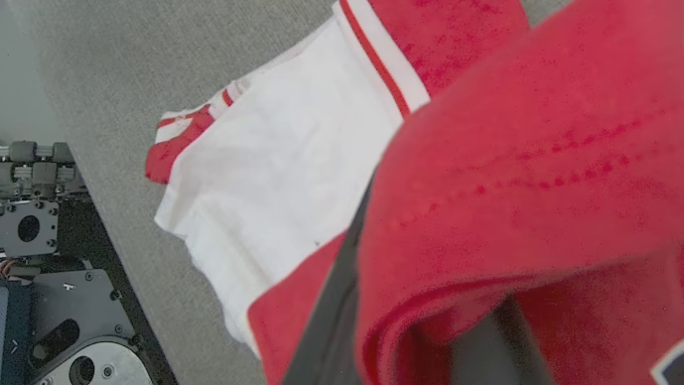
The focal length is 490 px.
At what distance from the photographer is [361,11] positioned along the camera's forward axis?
180mm

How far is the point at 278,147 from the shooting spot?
0.646ft

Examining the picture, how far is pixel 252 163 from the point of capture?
20.2cm

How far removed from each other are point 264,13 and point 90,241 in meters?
0.369

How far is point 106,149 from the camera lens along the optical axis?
0.263m

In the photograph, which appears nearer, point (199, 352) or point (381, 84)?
point (381, 84)

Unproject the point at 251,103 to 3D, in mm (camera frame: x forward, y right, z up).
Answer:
(202, -37, 37)

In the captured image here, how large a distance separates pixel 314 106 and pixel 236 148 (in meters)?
0.038

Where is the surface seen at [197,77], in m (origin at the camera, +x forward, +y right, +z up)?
(0.240, -0.069, 0.056)

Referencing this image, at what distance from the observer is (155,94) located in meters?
0.250

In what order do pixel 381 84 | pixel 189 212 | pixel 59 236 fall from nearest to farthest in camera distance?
1. pixel 381 84
2. pixel 189 212
3. pixel 59 236

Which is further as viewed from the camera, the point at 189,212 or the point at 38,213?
the point at 38,213

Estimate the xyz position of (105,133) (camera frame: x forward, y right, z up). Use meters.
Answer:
(0.263, -0.121, 0.031)

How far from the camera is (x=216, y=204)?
209 mm

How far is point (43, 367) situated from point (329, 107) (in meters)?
0.459

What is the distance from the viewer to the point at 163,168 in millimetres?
234

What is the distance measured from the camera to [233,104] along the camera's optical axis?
205mm

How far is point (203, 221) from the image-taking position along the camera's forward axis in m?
0.210

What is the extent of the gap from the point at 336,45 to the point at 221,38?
0.073m

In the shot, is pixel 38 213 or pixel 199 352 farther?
pixel 38 213

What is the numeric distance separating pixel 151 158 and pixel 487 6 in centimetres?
16.9

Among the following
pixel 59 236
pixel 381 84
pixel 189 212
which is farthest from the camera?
pixel 59 236

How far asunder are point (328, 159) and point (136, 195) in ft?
0.378
